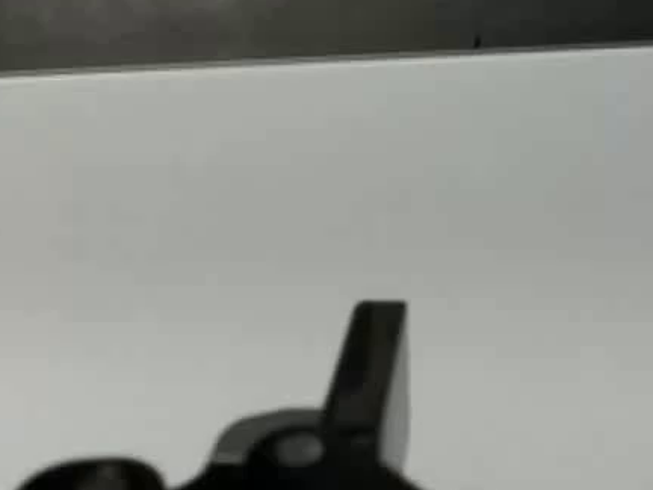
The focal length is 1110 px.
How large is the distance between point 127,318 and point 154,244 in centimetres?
3.3

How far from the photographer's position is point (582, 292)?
429mm

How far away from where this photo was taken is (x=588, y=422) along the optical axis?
44.1 centimetres

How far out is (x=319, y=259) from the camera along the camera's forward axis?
442 millimetres

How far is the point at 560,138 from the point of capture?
0.418m

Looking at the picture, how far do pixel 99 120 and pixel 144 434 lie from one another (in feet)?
0.424

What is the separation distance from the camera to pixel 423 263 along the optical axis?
43.7cm

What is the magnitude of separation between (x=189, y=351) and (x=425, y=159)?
123 mm

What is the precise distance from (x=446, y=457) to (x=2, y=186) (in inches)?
8.09

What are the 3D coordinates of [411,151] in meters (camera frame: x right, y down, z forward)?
(0.033, -0.036, 0.428)

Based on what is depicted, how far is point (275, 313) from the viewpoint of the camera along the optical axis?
451mm

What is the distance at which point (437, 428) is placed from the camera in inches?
17.76

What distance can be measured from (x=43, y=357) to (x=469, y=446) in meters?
0.175

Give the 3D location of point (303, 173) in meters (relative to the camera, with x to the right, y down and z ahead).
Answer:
(-0.008, -0.028, 0.435)

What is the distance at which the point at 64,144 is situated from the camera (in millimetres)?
447

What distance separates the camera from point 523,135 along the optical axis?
0.420m

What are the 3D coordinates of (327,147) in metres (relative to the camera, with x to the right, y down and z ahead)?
(0.001, -0.038, 0.433)

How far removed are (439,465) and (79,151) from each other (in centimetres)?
18.9
